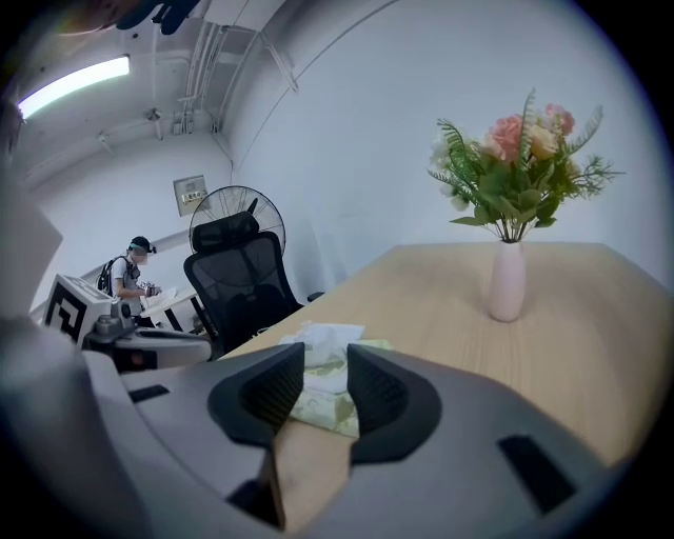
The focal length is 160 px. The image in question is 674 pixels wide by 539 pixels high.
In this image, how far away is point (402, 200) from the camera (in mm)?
694

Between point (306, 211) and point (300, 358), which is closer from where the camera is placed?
point (300, 358)

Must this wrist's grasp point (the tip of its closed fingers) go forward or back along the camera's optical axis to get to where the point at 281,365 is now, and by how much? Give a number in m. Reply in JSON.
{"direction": "back", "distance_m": 0.027}

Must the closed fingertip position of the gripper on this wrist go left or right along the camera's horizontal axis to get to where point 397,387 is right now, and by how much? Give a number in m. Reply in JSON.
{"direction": "right", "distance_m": 0.038}

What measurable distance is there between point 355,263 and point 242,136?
2.128 m

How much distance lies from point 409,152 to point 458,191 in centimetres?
57.0

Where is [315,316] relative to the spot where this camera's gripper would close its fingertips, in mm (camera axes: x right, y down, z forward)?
(-30, 57, 258)

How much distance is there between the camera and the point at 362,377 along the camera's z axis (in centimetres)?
9.1

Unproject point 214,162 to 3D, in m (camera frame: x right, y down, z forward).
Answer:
(-1.769, -1.625, 1.824)

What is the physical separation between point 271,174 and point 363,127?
105.4 cm

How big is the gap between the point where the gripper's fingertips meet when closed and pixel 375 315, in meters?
0.226

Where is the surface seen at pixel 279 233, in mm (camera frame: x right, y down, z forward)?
(-374, -265, 1112)

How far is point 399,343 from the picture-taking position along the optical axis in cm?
22.1

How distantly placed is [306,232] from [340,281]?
1.633ft

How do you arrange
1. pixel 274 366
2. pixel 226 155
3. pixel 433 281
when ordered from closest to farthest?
1. pixel 274 366
2. pixel 433 281
3. pixel 226 155

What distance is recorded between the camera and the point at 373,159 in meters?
0.707

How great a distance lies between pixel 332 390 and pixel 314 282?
1403 millimetres

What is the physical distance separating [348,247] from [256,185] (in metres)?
1.421

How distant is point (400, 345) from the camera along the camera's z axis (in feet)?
0.710

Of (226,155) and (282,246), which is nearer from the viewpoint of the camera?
(282,246)

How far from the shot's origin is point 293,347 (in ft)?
0.317

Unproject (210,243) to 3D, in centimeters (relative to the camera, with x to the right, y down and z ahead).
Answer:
(-61.5, -13.2, 69.4)

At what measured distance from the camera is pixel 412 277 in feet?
1.349

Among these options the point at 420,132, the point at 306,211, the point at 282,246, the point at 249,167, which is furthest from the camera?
the point at 249,167

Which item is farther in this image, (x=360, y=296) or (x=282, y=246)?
(x=282, y=246)

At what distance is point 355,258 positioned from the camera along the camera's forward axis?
104.6 centimetres

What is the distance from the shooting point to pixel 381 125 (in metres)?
0.598
